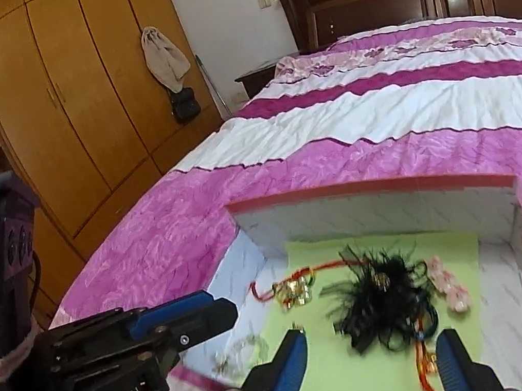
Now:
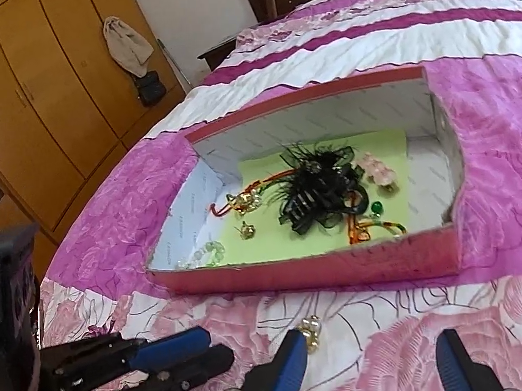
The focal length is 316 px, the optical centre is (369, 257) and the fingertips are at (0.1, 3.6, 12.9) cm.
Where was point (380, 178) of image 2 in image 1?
[454, 299]
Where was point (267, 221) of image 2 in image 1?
[319, 323]
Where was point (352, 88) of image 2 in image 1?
[430, 187]
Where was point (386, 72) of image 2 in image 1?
[472, 176]
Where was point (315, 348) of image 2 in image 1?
out of view
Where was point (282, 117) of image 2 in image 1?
[343, 205]
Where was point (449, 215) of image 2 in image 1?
out of view
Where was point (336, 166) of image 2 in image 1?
[408, 284]
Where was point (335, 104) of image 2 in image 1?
[406, 200]
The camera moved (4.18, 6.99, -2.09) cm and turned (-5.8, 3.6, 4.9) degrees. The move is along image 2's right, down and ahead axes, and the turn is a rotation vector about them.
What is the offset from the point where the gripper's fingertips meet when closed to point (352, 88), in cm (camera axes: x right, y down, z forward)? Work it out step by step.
Match in image 1: (430, 187)
Lens distortion: too large to triangulate
Depth ≈ 25.1 cm
Right of the camera ≈ -1.5 cm
Down from the camera ≈ -15.1 cm
From the fingertips = (right, down, depth) − fingertips = (-1.5, -15.1, 25.1) − (0.1, 3.6, 12.9) = (-1.6, -18.7, 12.2) cm
Would the fingertips close on that exact spot? no
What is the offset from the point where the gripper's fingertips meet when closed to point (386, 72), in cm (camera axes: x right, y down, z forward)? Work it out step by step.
Match in image 1: (472, 176)
Lens distortion: too large to triangulate
Depth ≈ 23.2 cm
Right of the camera ≈ 1.5 cm
Down from the camera ≈ -15.6 cm
From the fingertips = (right, down, depth) − fingertips = (1.5, -15.6, 23.2) − (0.1, 3.6, 12.9) = (1.4, -19.2, 10.3) cm
Would the fingertips close on that exact spot? no
